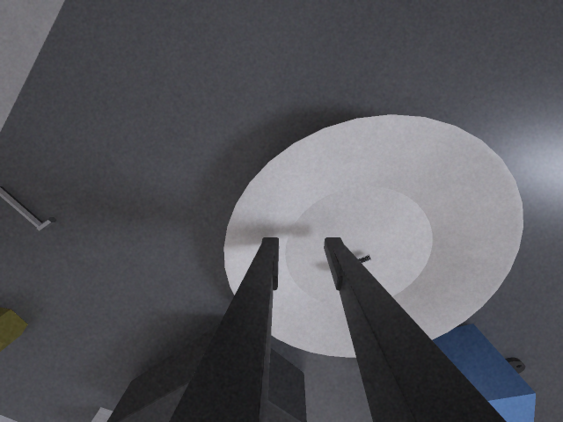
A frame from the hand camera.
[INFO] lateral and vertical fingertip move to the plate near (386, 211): 49 mm right and 15 mm up.
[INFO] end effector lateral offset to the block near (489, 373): 121 mm right.
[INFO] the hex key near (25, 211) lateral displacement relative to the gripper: 171 mm left.
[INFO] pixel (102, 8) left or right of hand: Left.
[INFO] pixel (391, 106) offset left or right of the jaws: 42 mm right.
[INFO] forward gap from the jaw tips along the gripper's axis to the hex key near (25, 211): 17 mm.
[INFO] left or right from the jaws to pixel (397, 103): Right.
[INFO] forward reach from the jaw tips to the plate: 10 mm.
